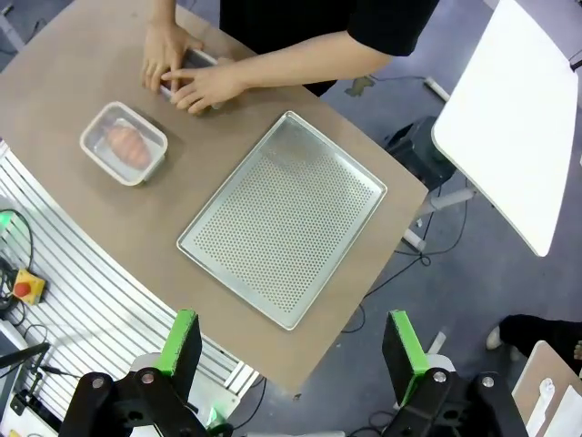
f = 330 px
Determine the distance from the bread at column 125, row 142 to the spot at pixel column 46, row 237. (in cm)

38.2cm.

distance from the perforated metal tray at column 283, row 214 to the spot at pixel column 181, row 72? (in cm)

38.6cm.

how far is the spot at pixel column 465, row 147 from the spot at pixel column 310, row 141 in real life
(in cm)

46.9cm.

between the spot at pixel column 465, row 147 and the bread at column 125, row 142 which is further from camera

The spot at pixel column 465, row 147.

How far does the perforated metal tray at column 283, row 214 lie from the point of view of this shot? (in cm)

71.6cm.

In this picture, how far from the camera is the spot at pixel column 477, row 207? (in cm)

185.6cm.

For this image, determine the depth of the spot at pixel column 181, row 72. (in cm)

62.8cm.

